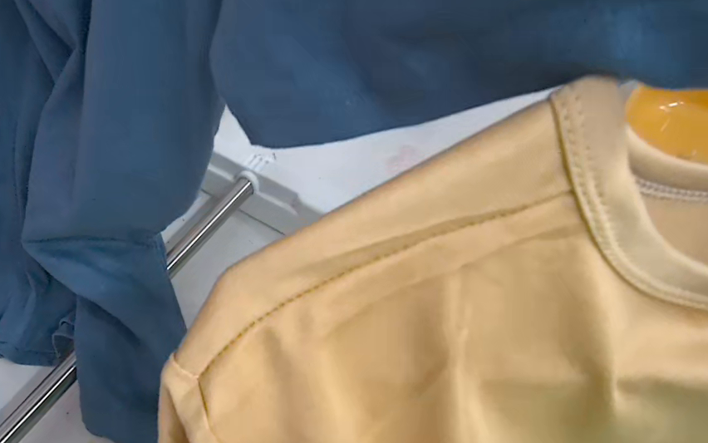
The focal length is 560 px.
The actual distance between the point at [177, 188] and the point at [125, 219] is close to 48 mm.
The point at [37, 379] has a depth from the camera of 365 mm.
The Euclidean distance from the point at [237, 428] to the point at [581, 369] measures 98 mm.
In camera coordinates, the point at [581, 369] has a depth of 170 mm.
